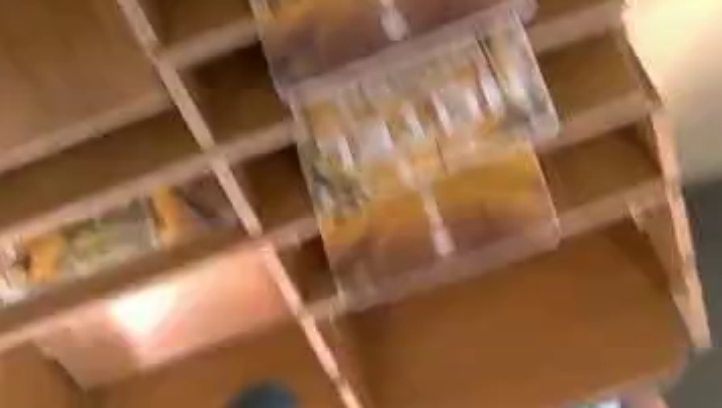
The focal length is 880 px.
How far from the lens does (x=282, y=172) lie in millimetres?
228

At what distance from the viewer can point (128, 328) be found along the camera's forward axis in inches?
11.36

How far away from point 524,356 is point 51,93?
0.153 meters

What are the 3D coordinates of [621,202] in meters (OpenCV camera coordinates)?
(0.071, 0.000, 0.236)

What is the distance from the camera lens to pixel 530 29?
0.663 feet

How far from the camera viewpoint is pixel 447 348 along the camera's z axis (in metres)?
0.273

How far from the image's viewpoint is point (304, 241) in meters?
0.240

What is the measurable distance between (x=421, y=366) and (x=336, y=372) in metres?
0.032

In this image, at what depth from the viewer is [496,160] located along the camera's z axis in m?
0.214

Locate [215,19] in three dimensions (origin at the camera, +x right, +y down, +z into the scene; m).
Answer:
(-0.031, -0.039, 0.194)

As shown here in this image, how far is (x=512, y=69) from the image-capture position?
7.74 inches

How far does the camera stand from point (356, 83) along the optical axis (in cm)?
19.7

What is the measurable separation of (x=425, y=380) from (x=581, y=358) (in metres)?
0.048

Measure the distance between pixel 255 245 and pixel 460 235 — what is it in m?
0.051

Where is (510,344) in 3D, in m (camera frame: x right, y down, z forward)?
(0.047, 0.044, 0.269)

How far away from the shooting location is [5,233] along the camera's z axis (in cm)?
20.9
